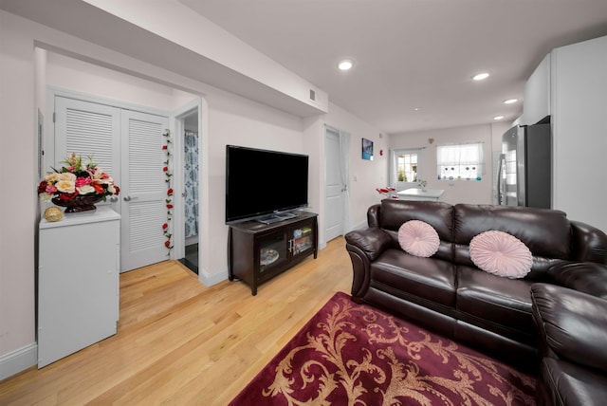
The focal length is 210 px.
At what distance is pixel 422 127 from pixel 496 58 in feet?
11.4

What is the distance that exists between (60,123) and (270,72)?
2229mm

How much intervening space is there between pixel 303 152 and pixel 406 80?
1766mm

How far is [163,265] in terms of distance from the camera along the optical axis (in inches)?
116

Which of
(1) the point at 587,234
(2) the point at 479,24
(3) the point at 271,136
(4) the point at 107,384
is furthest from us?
(3) the point at 271,136

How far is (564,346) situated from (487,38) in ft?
8.48

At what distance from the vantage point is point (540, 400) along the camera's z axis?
995 mm

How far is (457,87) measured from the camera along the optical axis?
127 inches

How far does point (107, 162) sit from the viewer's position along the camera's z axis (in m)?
2.52

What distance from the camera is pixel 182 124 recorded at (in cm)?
300

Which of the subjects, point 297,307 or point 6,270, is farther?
point 297,307

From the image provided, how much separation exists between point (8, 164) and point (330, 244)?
3.65m

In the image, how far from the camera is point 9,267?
4.32ft

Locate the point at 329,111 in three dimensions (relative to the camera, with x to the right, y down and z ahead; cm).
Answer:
(45, -157, 366)

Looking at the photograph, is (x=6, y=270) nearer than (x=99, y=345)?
Yes

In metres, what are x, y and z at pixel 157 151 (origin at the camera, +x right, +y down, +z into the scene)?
(-1.98, -0.70, 2.91)

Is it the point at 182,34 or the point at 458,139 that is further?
the point at 458,139

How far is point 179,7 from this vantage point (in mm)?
1634

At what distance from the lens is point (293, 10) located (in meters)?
1.71

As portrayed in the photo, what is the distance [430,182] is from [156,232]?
6.50 metres

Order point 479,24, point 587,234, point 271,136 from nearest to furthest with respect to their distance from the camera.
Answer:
point 587,234, point 479,24, point 271,136

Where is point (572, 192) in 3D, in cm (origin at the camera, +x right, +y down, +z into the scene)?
(263, -11, 209)

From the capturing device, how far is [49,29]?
146 centimetres
